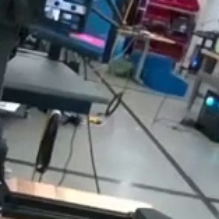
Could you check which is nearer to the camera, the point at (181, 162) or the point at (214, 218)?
point at (214, 218)
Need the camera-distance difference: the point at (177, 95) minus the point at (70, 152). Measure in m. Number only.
2.84
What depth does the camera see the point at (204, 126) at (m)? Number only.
5.30
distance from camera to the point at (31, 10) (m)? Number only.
0.51
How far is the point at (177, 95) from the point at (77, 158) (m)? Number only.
3.12
